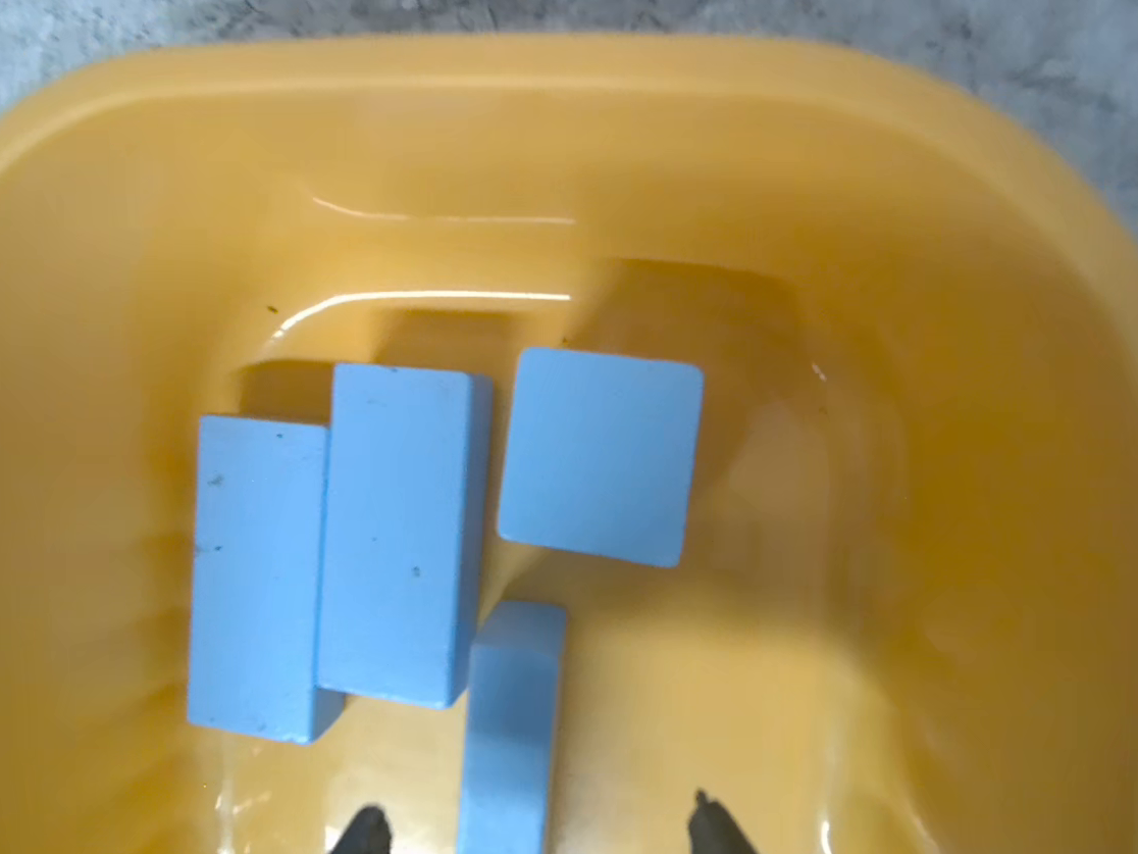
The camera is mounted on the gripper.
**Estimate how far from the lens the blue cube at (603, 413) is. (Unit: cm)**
10.8 centimetres

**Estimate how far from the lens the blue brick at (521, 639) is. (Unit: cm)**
12.0 centimetres

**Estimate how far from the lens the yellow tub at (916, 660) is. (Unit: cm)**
11.7 centimetres

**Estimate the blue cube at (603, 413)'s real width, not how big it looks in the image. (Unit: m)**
0.030 metres

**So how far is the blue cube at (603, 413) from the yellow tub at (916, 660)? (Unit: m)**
0.068 metres

